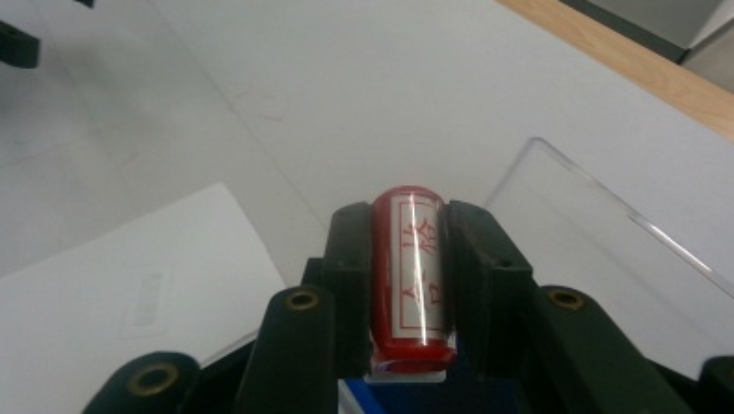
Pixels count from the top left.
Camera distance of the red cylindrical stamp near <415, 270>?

0.074 m

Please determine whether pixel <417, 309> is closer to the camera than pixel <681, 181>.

yes

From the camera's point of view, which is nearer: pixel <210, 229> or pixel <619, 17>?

pixel <210, 229>

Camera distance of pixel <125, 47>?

0.358 m

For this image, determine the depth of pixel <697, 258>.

0.246 m

